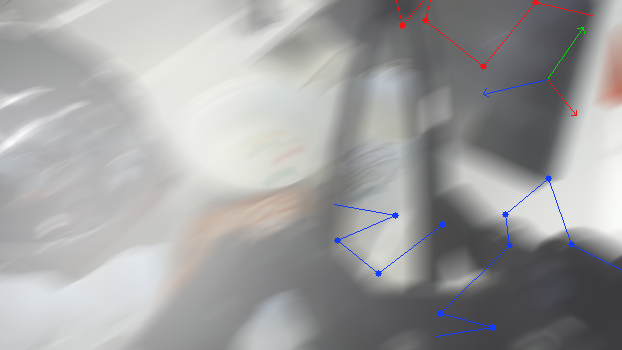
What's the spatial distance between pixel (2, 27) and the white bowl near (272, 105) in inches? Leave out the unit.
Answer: 9.7
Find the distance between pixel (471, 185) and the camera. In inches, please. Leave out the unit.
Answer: 15.4
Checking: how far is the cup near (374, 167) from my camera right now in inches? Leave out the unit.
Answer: 11.9
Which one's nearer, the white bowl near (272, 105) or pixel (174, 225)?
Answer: pixel (174, 225)
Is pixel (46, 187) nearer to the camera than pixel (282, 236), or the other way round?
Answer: pixel (282, 236)
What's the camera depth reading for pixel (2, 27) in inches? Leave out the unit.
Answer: 7.9
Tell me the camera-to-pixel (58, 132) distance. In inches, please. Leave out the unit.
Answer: 8.3
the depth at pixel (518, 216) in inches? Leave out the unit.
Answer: 14.6
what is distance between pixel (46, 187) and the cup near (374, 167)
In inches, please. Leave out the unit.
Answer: 9.0
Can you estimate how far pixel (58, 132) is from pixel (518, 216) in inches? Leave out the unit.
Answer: 15.9
